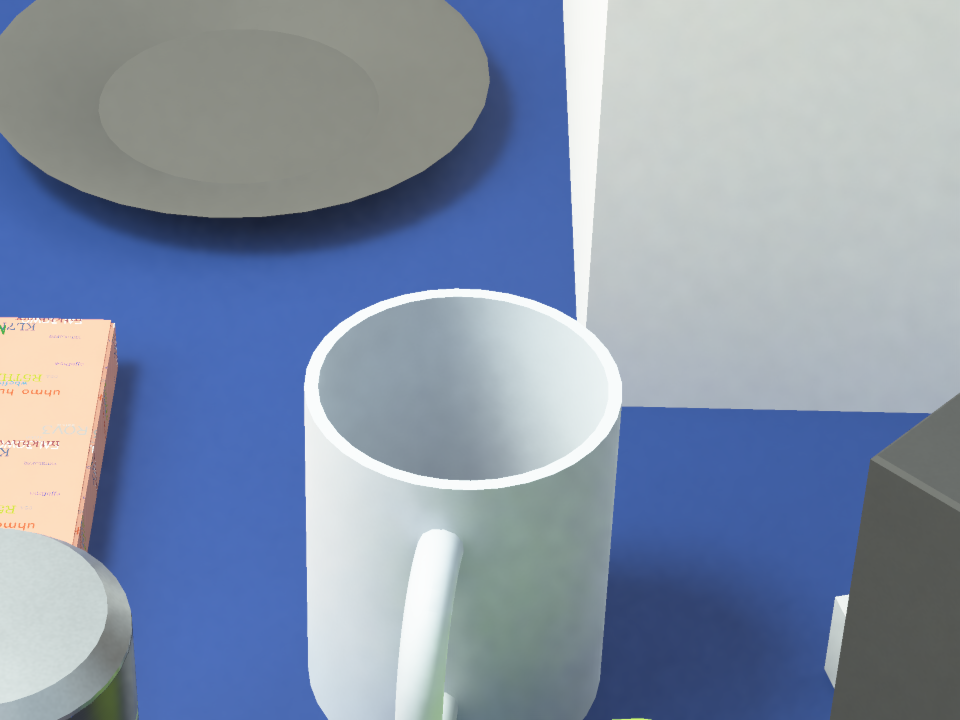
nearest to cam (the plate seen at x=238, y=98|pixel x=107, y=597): Pixel x=107, y=597.
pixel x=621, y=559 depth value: 69.1 centimetres.
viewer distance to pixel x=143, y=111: 83.5 centimetres.
